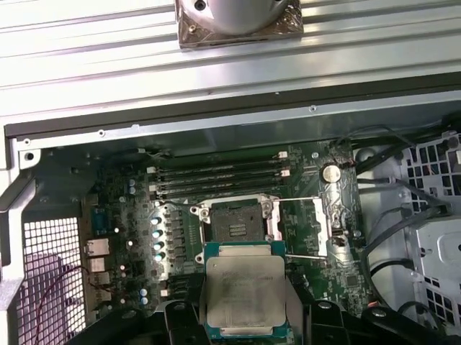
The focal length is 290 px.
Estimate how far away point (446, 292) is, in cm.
29.0
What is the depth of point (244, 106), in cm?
18.4
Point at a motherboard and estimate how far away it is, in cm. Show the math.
Pixel: (155, 208)
Opposite edges: (86, 246), (362, 226)
Size in pixels = √((362 − 86)² + (246 − 226)²) = 277 px
Real size ≈ 30.2 cm
Distance = focal length × real size / size in pixels = 290 × 30.2 / 277 = 31.6 cm
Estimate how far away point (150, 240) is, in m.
0.327
